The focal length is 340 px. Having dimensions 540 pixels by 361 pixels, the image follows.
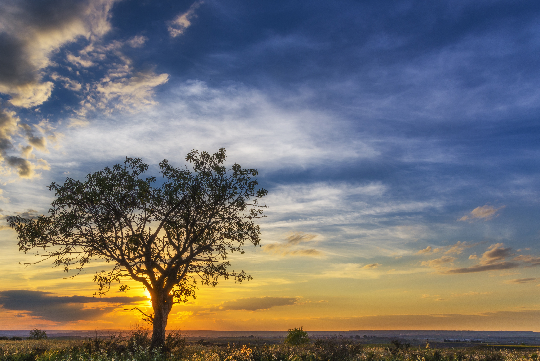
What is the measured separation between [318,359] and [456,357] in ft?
23.3

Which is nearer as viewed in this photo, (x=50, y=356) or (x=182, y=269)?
(x=50, y=356)

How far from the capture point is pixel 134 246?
68.5 feet

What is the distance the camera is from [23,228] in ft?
65.9

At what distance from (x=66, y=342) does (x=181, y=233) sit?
19.7m

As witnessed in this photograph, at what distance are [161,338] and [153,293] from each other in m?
2.88

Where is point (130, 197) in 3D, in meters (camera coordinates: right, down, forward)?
(-9.03, 1.15, 21.94)

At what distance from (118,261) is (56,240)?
3948mm

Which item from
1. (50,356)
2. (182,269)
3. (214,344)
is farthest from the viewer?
(214,344)

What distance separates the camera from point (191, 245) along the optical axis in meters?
22.8

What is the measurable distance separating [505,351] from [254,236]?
1646 cm

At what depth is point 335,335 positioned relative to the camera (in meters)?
23.2

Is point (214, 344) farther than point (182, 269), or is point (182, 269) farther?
point (214, 344)

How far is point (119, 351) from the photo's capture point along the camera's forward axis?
15.9 m

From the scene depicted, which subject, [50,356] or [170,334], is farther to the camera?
[170,334]

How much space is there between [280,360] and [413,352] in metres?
8.47

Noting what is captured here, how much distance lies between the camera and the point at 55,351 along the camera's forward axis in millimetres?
16136

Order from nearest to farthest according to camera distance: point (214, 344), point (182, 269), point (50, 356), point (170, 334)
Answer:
point (50, 356) → point (170, 334) → point (182, 269) → point (214, 344)

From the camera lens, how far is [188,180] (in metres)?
22.9

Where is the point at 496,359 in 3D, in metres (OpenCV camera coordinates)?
(11.28, 8.98, 17.31)

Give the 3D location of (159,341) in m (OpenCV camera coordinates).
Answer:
(-6.46, 9.42, 19.73)

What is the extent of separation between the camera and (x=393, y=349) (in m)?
19.6

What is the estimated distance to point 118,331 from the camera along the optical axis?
66.2ft
